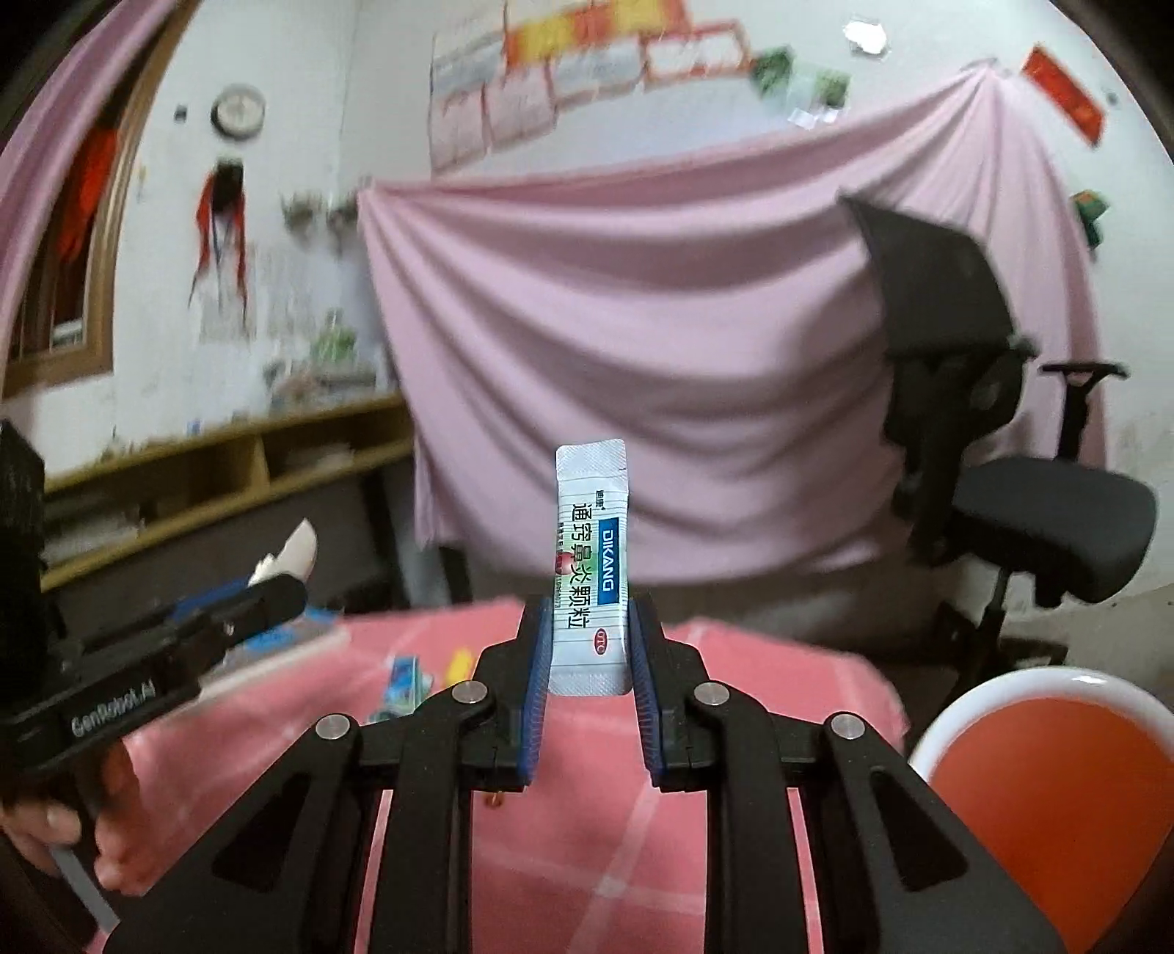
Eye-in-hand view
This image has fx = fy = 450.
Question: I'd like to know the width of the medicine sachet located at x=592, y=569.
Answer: About 0.8 in

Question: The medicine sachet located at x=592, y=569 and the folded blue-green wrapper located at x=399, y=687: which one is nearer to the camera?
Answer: The medicine sachet

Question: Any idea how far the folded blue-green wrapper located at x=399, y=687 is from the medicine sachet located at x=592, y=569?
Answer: About 7.5 in

